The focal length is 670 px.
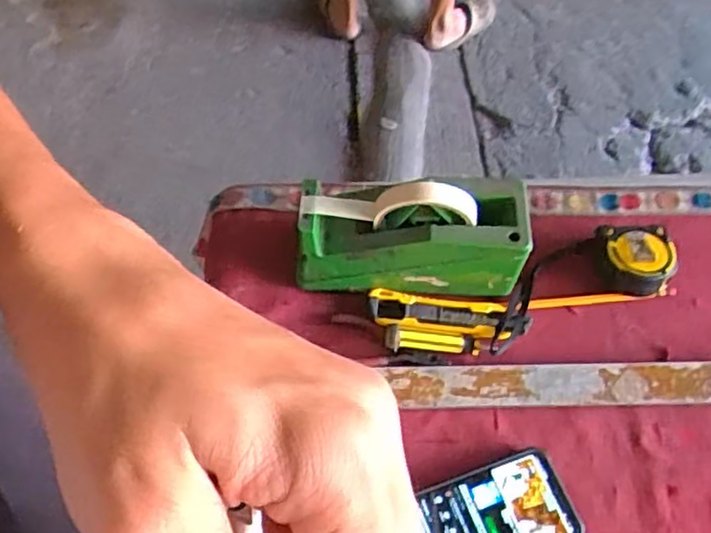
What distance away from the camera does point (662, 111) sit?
1.792 m

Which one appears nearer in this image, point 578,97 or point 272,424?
point 272,424

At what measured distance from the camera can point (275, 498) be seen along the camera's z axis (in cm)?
13.5

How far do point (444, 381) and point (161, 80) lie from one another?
5.219ft

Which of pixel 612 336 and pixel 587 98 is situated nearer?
pixel 612 336

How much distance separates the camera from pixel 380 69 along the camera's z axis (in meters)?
1.911

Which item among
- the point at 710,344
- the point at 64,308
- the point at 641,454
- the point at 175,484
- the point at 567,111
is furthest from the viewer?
the point at 567,111

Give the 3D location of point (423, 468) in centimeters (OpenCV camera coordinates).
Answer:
(5.8, 17.2, 57.3)

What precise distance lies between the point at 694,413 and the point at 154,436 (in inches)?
22.55

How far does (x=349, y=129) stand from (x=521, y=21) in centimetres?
65.3

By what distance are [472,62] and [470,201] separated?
59.50 inches

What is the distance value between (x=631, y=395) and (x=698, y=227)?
0.213 meters

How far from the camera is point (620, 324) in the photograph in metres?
0.631

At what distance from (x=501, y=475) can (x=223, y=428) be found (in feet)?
1.509

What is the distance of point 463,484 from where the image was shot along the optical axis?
21.37 inches

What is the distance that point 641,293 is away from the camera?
0.630 m

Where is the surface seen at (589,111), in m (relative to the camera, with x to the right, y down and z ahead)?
(0.640, -0.426, 1.835)

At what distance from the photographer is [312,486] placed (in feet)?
0.441

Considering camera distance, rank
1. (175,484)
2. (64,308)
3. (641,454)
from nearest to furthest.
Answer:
1. (175,484)
2. (64,308)
3. (641,454)

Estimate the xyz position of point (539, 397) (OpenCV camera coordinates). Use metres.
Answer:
(0.161, 0.114, 0.585)

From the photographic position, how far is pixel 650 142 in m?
1.763

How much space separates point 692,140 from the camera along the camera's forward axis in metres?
1.761

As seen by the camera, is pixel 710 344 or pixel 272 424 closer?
pixel 272 424
